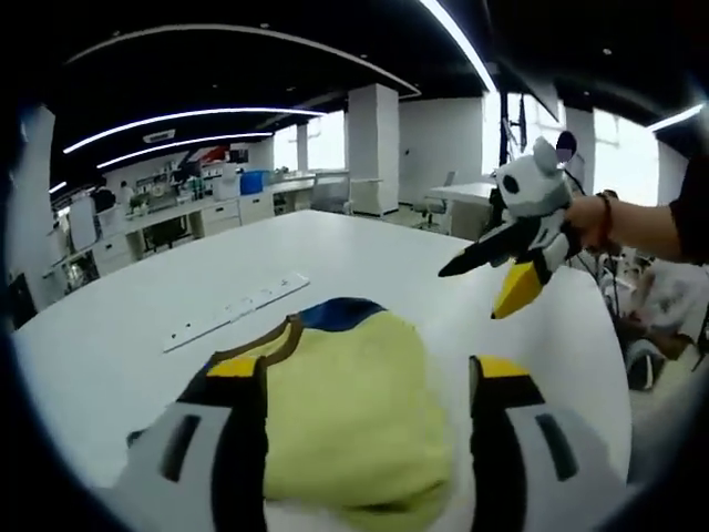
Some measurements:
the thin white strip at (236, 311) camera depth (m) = 0.341
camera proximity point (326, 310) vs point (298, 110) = point (326, 310)
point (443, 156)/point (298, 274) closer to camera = point (298, 274)
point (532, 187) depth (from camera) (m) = 0.183
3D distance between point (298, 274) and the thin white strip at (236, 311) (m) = 0.159
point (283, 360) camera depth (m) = 0.248
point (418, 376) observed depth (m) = 0.227
